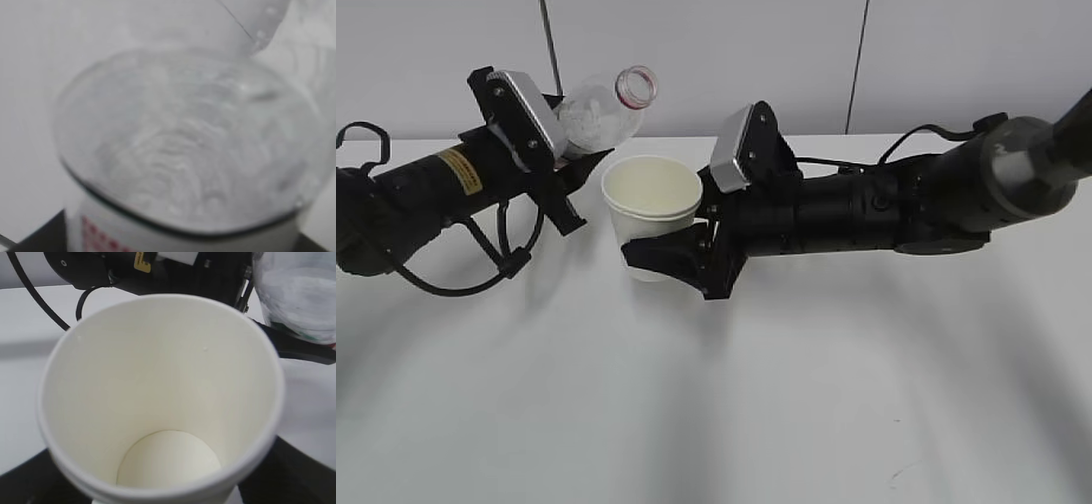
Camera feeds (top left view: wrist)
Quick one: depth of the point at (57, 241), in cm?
7.8 cm
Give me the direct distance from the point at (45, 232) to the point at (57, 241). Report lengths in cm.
0.7 cm
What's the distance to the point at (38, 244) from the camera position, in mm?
77 mm
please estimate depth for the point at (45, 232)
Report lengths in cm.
8.3 cm
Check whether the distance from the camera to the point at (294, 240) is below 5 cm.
No
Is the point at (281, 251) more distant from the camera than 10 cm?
No
